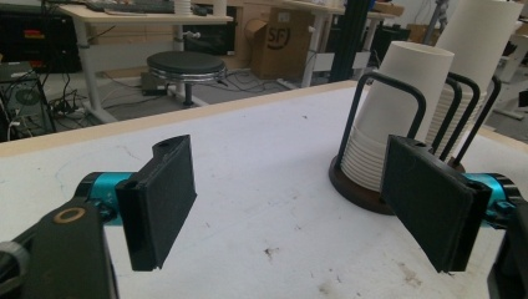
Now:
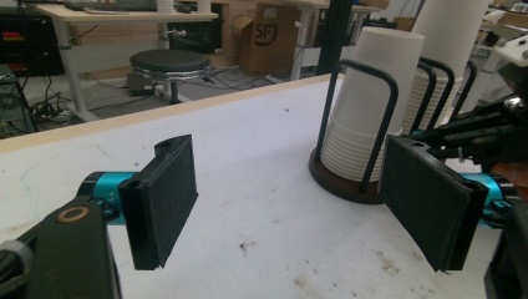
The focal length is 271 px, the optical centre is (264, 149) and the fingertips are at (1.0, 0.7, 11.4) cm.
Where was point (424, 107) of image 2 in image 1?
[448, 121]
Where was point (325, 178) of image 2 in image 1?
[346, 188]
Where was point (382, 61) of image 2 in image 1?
[410, 76]
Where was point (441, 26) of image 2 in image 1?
[467, 43]
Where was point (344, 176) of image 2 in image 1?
[365, 186]
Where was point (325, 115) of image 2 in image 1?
[348, 125]
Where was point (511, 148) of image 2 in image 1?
out of view
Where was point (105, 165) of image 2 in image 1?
[131, 165]
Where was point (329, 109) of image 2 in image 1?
[352, 119]
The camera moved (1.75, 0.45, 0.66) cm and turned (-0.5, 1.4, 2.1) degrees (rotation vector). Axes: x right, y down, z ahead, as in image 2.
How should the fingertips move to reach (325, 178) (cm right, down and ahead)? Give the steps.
In image 1: (346, 188)
Lens distortion: small
Without the rotation = (346, 188) rotated by (0.5, -1.4, -2.1) degrees = (340, 182)
Parallax in x = 340 − 325 = 15 px
Pixels from centre = 340 − 264 = 76 px
Depth = (focal length × move right − pixels from centre × move ahead) / parallax = (271 × 1.75 − 76 × 0.66) / 15 = (474.25 − 50.16) / 15 = 424.09 / 15 = 28.3 cm
Right of the camera = (x − centre x) × depth / focal length = (325 − 264) × 28.3 / 271 = 6.4 cm
Down from the camera = (y − centre y) × depth / focal length = (178 − 149) × 28.3 / 271 = 3.0 cm
From the fingertips = (right, down, depth) − fingertips = (6.4, 3.0, 28.3) − (1.0, 0.7, 11.4) = (5.4, 2.3, 16.9) cm
Between the fingers? no
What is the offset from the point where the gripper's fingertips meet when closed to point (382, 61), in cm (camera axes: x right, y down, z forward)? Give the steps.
In image 1: (410, 76)
Lens distortion: small
Without the rotation = (410, 76) rotated by (0.5, -1.4, -2.1) degrees = (399, 69)
Parallax in x = 399 − 382 = 17 px
Pixels from centre = 399 − 264 = 135 px
Depth = (focal length × move right − pixels from centre × move ahead) / parallax = (271 × 1.75 − 135 × 0.66) / 17 = (474.25 − 89.1) / 17 = 385.15 / 17 = 22.7 cm
Right of the camera ≈ 10.0 cm
Down from the camera ≈ -7.4 cm
From the fingertips = (right, down, depth) − fingertips = (10.0, -7.4, 22.7) − (1.0, 0.7, 11.4) = (9.0, -8.1, 11.3) cm
Between the fingers? no
